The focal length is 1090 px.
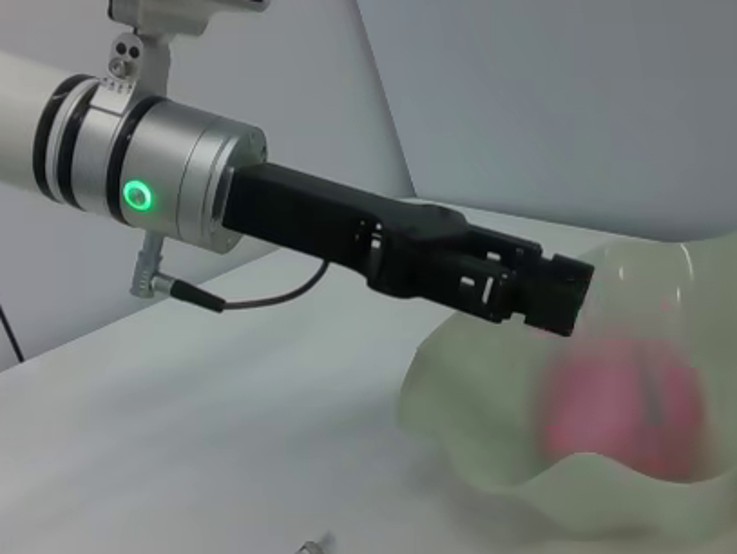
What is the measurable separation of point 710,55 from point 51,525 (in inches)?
17.29

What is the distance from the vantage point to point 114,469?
24.25 inches

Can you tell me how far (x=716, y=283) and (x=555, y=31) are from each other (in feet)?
0.840

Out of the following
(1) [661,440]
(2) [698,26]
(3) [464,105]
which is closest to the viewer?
(1) [661,440]

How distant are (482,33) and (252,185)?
38.6 centimetres

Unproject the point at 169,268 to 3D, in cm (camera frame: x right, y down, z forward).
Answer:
(-16.4, -0.7, 89.8)

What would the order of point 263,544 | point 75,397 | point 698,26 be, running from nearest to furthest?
point 263,544, point 698,26, point 75,397

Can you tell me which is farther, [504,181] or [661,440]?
[504,181]

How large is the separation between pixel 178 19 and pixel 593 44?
0.326m

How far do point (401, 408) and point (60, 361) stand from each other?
0.439m

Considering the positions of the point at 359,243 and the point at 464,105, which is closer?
the point at 359,243

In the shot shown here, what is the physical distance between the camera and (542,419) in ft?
1.443

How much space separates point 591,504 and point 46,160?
25.9 centimetres

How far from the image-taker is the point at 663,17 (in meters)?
0.637

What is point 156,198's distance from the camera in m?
0.456

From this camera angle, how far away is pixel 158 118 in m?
0.459

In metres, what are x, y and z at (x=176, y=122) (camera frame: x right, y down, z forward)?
(-0.080, -0.065, 0.459)

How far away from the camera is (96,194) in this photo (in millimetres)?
463

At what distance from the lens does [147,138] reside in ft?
1.489

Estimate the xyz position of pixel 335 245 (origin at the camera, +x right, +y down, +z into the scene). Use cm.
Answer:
(-1.3, -1.3, 44.6)

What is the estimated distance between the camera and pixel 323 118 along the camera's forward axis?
0.928 metres

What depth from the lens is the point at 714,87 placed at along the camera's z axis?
0.626 m
